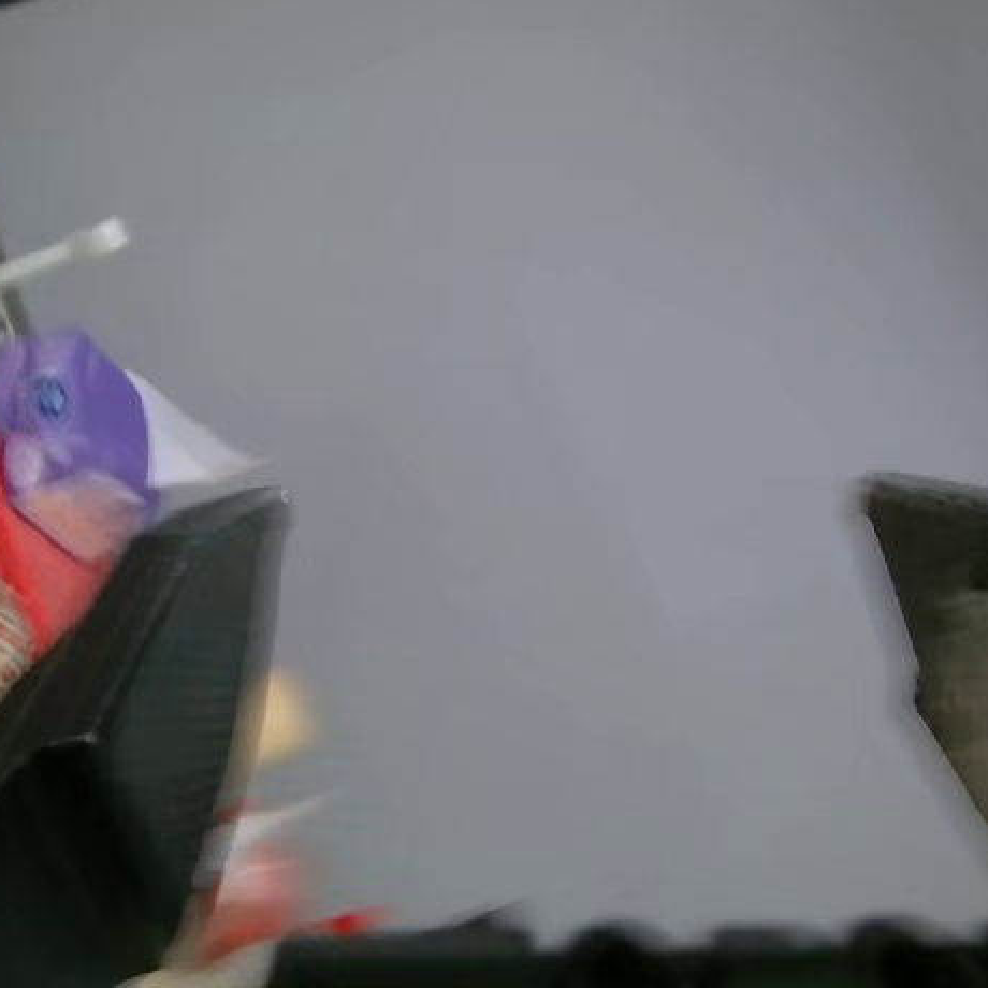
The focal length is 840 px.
Give me the range from the camera to the purple tissue pack near (69, 409). Measure in centimeters. A rough figure will do. 46 cm
Need the purple tissue pack near (69, 409)'s length. Measure in centimeters. A rough figure will do. 14 cm
